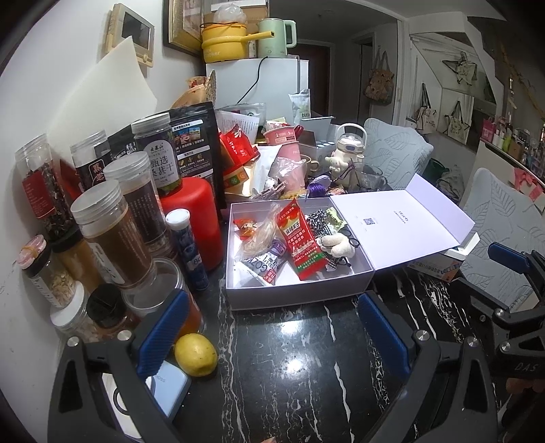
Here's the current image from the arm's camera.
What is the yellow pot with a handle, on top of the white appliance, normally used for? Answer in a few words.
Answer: Cooking food
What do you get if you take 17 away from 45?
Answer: Taking 17 away from 45 leaves 28.
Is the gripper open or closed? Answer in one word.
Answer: Open
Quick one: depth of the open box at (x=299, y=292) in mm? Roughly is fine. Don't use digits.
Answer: Two hundred ninety-three millimetres
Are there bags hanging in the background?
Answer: Yes, there are bags hanging in the background.
